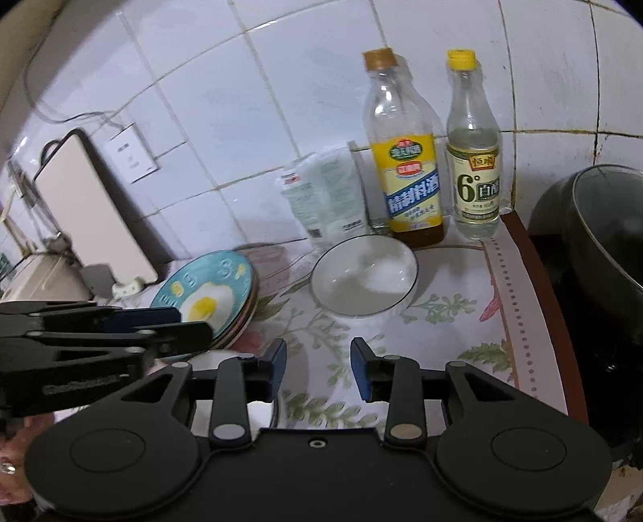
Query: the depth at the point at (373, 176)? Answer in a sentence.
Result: It's 15.3 in away.
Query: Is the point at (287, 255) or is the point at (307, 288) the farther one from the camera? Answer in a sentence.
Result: I think the point at (287, 255).
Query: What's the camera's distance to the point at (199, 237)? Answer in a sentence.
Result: The point at (199, 237) sits about 21.3 in away.
